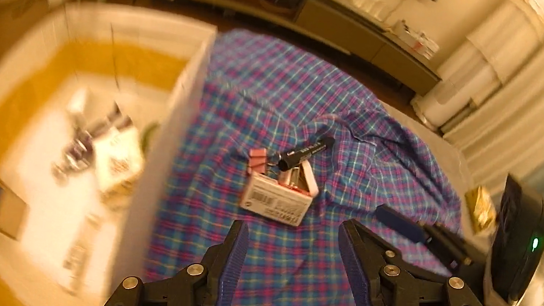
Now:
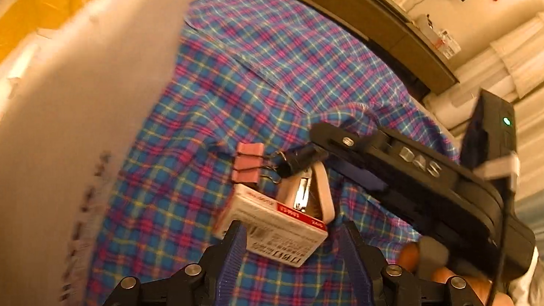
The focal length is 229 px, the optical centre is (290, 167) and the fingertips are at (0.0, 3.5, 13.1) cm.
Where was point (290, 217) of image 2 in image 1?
[288, 190]
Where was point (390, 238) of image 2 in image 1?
[366, 210]
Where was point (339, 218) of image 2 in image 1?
[322, 193]
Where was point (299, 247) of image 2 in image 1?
[295, 209]
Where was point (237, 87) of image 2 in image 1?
[243, 114]
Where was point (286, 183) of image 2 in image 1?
[284, 173]
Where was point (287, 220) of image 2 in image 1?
[285, 191]
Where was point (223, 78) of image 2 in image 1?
[233, 108]
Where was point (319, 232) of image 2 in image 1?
[307, 198]
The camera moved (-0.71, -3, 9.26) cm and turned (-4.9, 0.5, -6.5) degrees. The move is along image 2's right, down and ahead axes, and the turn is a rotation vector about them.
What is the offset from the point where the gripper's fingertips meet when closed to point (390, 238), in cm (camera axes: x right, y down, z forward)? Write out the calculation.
Match in image 1: (366, 210)
Lens distortion: too large to triangulate
Estimated depth ≈ 20.4 cm
Right of the camera ≈ 9.8 cm
Down from the camera ≈ 7.1 cm
From the fingertips = (right, down, depth) - fingertips = (9.8, 7.1, 20.4) - (0.0, 3.5, 13.1) = (9.8, 3.6, 7.3) cm
Between the fingers? no
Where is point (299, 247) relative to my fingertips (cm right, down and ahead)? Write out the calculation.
Match in image 1: (295, 209)
Lens distortion: small
Corrected for the turn = (295, 209) rotated by (4.9, -0.5, 6.5) degrees = (289, 189)
Parallax in y = 189 - 247 = -58 px
Pixels from centre = 189 - 167 = 22 px
Depth = (focal length × move down - pixels from centre × move ahead) / parallax = (229 × (-3) - 22 × 9.26) / (-58) = (-687 - 203.72) / (-58) = -890.72 / (-58) = 15.4 cm
Right of the camera ≈ 0.6 cm
Down from the camera ≈ 5.6 cm
From the fingertips = (right, down, depth) - fingertips = (0.6, 5.6, 15.4) - (0.0, 3.5, 13.1) = (0.6, 2.1, 2.3) cm
Between the fingers? no
